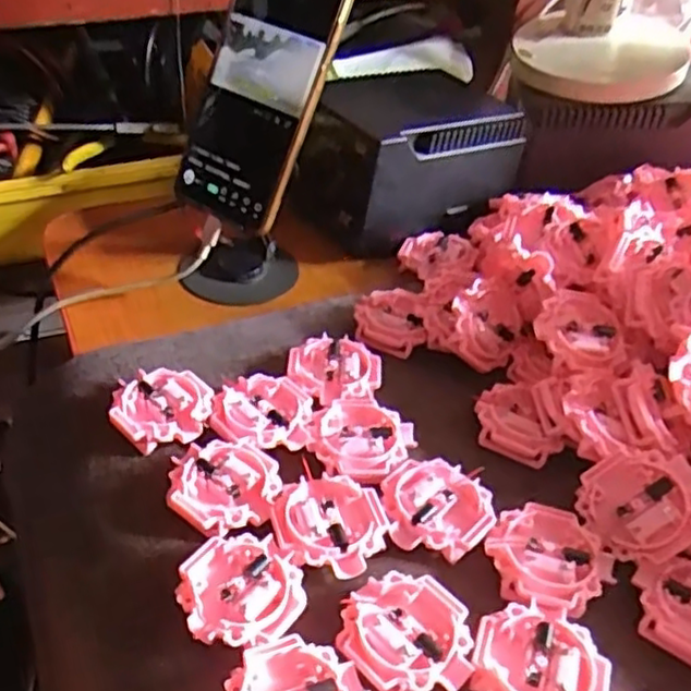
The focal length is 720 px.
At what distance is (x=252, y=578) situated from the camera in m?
0.301

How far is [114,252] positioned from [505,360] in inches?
11.20

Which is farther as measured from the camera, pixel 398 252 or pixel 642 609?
pixel 398 252

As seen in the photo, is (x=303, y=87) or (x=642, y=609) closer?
(x=642, y=609)

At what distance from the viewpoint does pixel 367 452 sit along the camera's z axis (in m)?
0.366

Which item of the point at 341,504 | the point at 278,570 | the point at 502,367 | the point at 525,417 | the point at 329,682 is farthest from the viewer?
the point at 502,367

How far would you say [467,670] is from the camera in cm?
28.8

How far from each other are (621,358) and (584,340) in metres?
0.024

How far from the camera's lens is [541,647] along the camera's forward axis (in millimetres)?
293

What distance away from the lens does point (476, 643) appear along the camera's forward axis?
29.4 centimetres

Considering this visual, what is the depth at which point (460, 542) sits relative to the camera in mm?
333

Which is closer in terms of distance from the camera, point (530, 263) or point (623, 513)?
point (623, 513)

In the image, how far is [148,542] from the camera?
32.6 cm

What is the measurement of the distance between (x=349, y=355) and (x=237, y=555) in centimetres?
15.0

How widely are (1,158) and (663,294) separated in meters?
0.496

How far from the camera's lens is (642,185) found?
549mm

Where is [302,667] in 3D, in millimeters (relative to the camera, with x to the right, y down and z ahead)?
(-17, 128, 275)

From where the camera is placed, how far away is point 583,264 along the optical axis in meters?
0.466

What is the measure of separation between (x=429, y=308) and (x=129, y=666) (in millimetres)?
269

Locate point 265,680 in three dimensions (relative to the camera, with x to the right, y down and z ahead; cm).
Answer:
(-3.1, 13.3, 27.1)

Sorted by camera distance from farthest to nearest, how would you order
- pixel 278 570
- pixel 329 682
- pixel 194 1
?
pixel 194 1 > pixel 278 570 > pixel 329 682

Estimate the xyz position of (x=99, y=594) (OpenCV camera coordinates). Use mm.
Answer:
(-113, 114, 313)

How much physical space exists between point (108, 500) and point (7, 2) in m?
0.329
